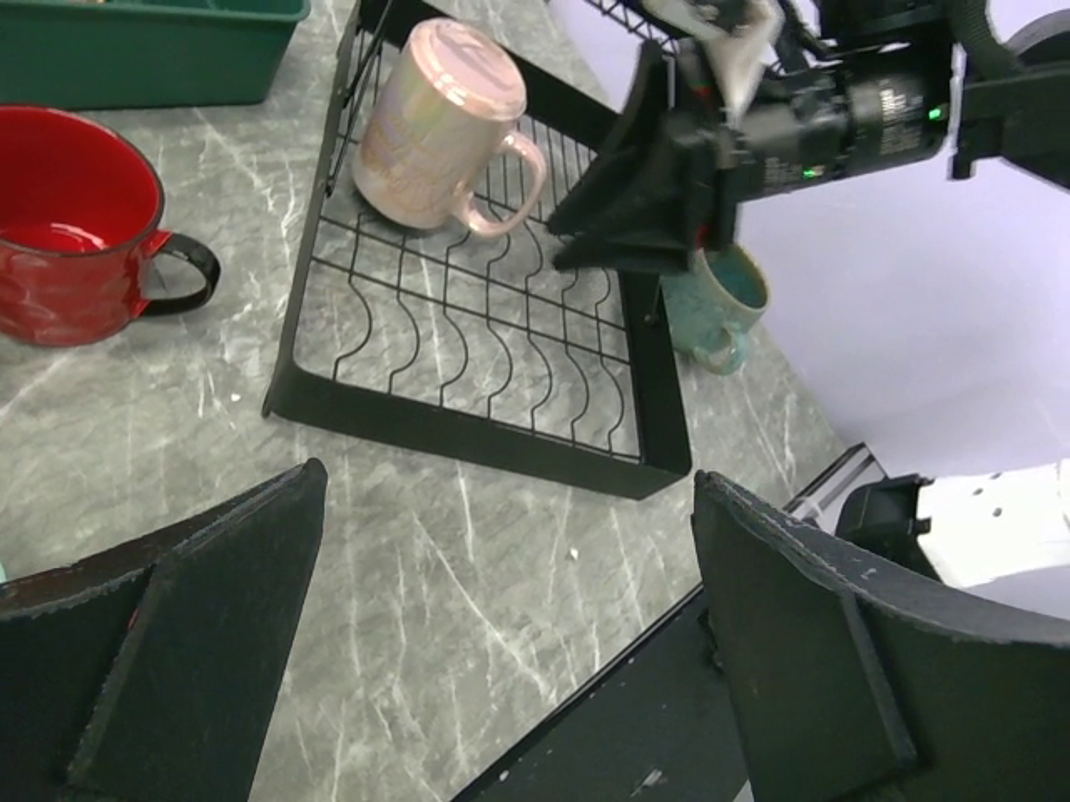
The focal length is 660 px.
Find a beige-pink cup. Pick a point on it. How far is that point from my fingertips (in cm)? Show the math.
Where the fingertips would meet: at (506, 483), depth: about 14.9 cm
Beige-pink cup: at (443, 126), depth: about 42.9 cm
Forward = object depth - fingertip depth = 42.9 - 14.9 = 28.0 cm
Right of the fingertips: about -5.2 cm
Down from the fingertips: about -20.1 cm
Straight-line distance = sqrt(forward^2 + right^2 + down^2) = sqrt(28.0^2 + (-5.2)^2 + (-20.1)^2) = 34.9 cm
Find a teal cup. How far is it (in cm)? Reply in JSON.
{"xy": [719, 301], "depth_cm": 57.8}
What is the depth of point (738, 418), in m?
0.65
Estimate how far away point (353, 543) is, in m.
0.38
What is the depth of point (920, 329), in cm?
68.2
